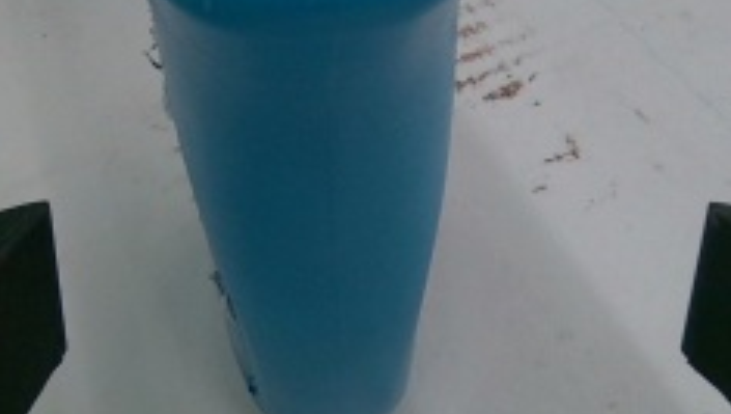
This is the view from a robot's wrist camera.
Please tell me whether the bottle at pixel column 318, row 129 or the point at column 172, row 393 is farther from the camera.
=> Depth comparison of the bottle at pixel column 318, row 129 and the point at column 172, row 393: the farther is the point at column 172, row 393.
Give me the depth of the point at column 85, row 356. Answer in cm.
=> The point at column 85, row 356 lies at roughly 19.5 centimeters from the camera.
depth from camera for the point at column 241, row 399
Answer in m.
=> Along the camera's viewing axis, the point at column 241, row 399 is 0.189 meters out.
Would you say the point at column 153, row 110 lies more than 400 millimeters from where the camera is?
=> no
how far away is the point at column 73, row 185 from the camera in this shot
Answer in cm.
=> Relative to the camera, the point at column 73, row 185 sits at a depth of 22.9 centimeters.
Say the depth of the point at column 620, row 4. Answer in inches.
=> The point at column 620, row 4 appears at a camera distance of 11.4 inches.
